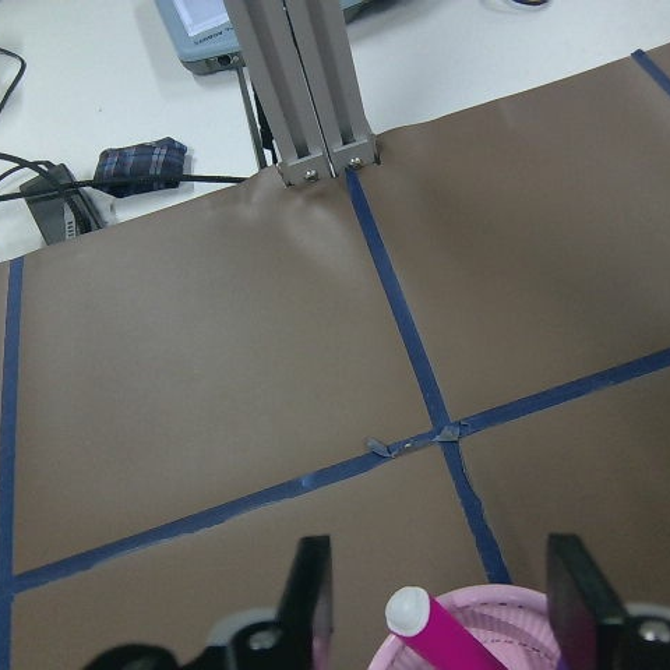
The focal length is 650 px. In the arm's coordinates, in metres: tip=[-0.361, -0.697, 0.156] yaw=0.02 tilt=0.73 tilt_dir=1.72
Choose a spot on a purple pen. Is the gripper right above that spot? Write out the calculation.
Purple pen: pixel (419, 620)
Where the gripper would land: (449, 612)
Gap right in the picture: about -0.009 m
Gap up in the picture: about -0.003 m
Picture right, in the arm's axes = (cos(yaw), sin(yaw)) = (cos(0.02), sin(0.02)) = (1.000, 0.020)
Picture up, in the arm's axes = (-sin(yaw), cos(yaw)) = (-0.020, 1.000)
Move = gap right * picture right + gap up * picture up = -0.009 * (1.000, 0.020) + (-0.003) * (-0.020, 1.000) = (-0.009, -0.003) m
New position = tip + move = (-0.361, -0.697) + (-0.009, -0.003) = (-0.370, -0.700) m
Distance to move = sqrt((-0.009)^2 + (-0.003)^2) = 0.009 m
Lined up (within 0.02 m)? 0.009 < 0.02, so yes
